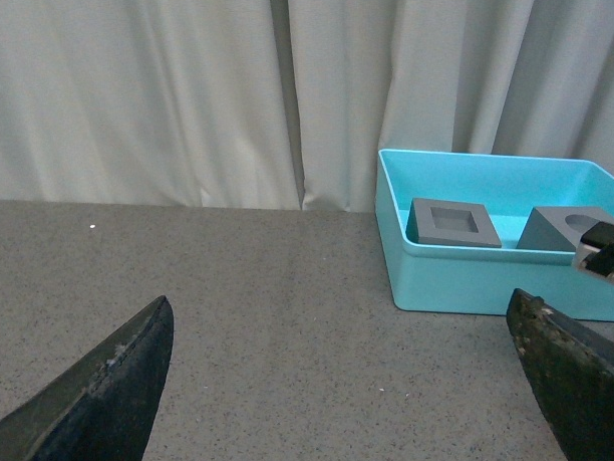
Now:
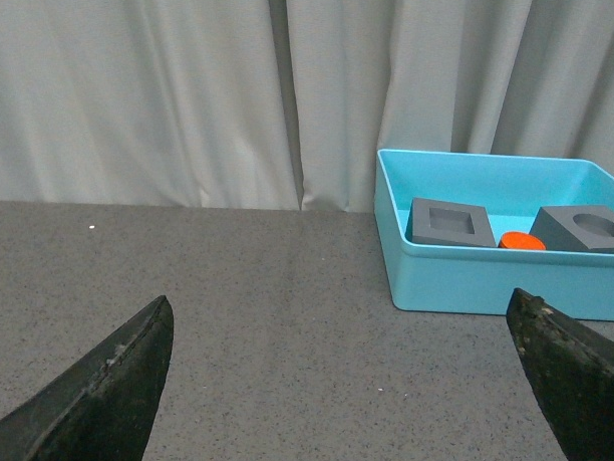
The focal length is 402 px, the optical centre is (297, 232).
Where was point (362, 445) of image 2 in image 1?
[364, 445]
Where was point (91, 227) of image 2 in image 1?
[92, 226]
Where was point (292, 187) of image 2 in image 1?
[293, 186]
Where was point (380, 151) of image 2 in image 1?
[381, 151]
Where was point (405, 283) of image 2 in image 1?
[407, 283]
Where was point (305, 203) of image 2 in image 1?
[306, 203]
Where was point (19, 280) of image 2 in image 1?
[19, 279]
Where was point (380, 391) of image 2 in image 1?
[382, 391]
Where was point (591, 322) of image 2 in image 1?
[592, 323]
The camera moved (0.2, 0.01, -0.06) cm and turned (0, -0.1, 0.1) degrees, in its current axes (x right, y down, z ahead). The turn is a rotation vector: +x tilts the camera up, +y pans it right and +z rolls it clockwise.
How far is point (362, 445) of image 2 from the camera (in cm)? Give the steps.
Same point in image 1: (364, 445)
Lens distortion: small
With the camera's turn undone = (364, 445) rotated by (0, 0.1, -0.1) degrees = (365, 445)
Disparity in x = 365 - 362 = 3 px, too small to triangulate
Depth by eye ≈ 33.6 cm
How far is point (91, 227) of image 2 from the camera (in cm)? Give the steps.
Same point in image 1: (92, 226)
Lens distortion: small
With the camera's turn undone = (92, 226) rotated by (0, 0.1, -0.1) degrees = (93, 226)
Disparity in x = 93 - 91 = 2 px, too small to triangulate
Depth by eye ≈ 59.0 cm
